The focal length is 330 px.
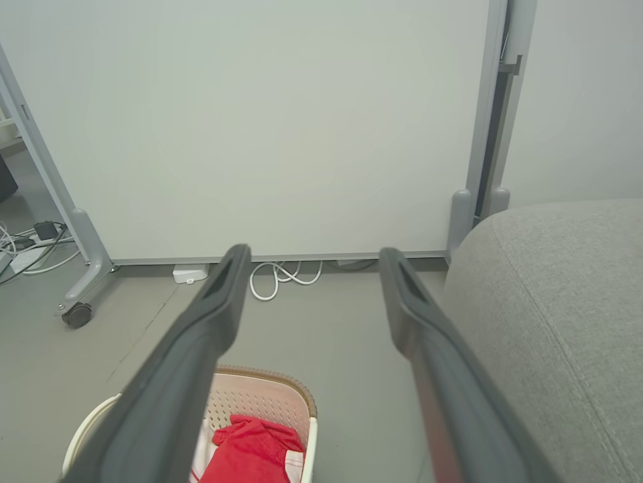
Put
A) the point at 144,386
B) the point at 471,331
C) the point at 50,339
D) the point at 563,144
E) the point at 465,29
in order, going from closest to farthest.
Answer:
the point at 144,386 < the point at 471,331 < the point at 465,29 < the point at 563,144 < the point at 50,339

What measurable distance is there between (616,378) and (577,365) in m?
0.024

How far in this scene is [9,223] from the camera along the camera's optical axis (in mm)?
1405

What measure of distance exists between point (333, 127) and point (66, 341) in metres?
0.810

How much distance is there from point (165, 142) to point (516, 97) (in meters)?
0.729

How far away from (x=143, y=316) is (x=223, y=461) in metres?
0.512

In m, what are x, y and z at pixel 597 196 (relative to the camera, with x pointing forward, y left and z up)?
(0.701, -0.601, 0.099)

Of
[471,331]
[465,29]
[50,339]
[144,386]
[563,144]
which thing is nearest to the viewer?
[144,386]

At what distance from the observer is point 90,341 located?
30.27 inches

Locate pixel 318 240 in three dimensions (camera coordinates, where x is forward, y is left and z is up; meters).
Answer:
(0.826, 0.009, 0.003)

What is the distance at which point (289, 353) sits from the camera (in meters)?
0.692

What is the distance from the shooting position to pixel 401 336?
8.3cm

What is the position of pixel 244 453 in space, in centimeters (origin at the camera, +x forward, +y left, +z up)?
(45.4, 10.8, -29.8)

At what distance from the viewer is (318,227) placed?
2.638 ft

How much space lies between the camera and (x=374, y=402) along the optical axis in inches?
23.01

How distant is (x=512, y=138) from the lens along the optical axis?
2.155ft

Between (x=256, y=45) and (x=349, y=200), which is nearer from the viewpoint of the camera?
(x=256, y=45)

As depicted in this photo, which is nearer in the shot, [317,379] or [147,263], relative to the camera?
[317,379]

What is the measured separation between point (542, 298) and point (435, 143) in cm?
45.4

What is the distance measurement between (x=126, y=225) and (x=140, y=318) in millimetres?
249

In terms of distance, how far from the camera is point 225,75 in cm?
63.5

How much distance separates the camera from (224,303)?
8.2 cm
